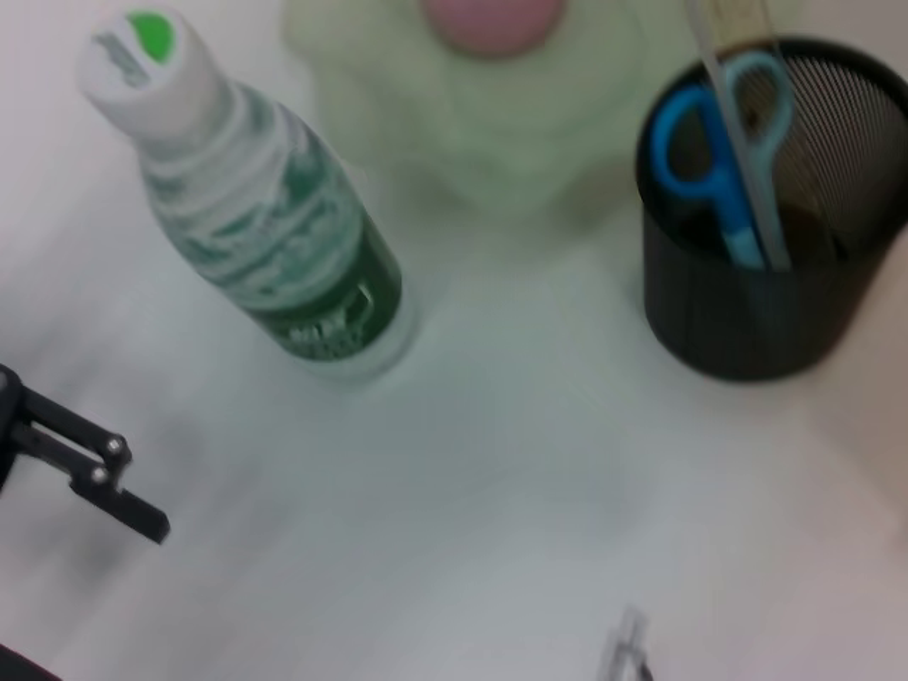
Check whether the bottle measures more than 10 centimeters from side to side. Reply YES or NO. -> NO
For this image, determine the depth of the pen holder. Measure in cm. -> 25.5 centimeters
